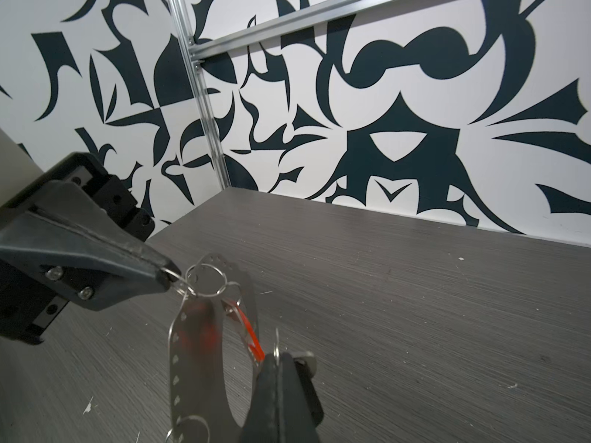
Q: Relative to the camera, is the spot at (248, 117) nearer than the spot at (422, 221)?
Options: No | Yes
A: No
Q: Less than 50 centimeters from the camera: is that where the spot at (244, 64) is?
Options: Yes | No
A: No
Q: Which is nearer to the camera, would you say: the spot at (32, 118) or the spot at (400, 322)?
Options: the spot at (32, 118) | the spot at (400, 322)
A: the spot at (400, 322)
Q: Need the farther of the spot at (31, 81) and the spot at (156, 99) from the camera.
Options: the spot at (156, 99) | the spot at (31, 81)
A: the spot at (156, 99)
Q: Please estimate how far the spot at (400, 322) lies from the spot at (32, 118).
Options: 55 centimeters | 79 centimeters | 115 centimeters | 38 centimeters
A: 79 centimeters
